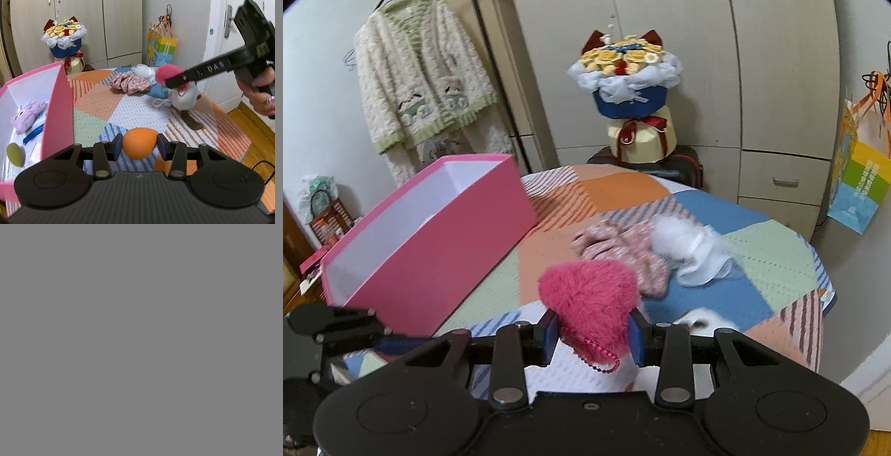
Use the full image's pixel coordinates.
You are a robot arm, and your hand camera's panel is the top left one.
(1) How far away from the viewer does pixel (207, 36) sit? Report lengths in inches.
Solution: around 20.1 in
(2) Which one is less deep in the scene, the white plush cat at (184, 100) or the open pink box at (58, 110)?
Solution: the open pink box
(3) From the viewpoint of this shot, is the floral scrunchie at (130, 83) under 7.7 in away? Return a boolean.
Solution: false
(4) How far apart, point to point, are the open pink box at (58, 110) and the colourful gift bag at (162, 47)? Report lengths in inches.
Solution: around 26.7 in
(5) What's the depth of pixel (147, 162) in this frame? Report lengths in inches.
Solution: around 7.9 in
